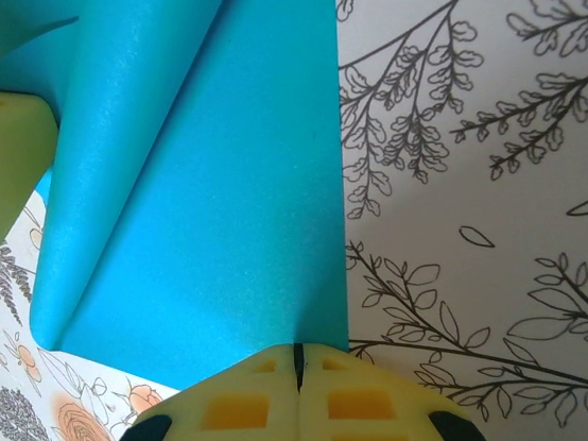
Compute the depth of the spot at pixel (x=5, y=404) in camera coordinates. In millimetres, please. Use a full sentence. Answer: Relative to the camera, the spot at pixel (x=5, y=404) sits at a depth of 204 mm.
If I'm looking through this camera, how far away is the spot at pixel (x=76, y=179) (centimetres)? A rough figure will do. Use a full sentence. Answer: Measured from the camera, the spot at pixel (x=76, y=179) is 9 cm away.
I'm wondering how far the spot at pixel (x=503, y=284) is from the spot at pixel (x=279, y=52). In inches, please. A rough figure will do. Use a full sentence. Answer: distance from the spot at pixel (x=279, y=52) to the spot at pixel (x=503, y=284) is roughly 2 in
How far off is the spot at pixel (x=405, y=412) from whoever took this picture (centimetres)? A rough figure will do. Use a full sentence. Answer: Along the camera's viewing axis, the spot at pixel (x=405, y=412) is 6 cm out.
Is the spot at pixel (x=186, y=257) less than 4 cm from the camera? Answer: no
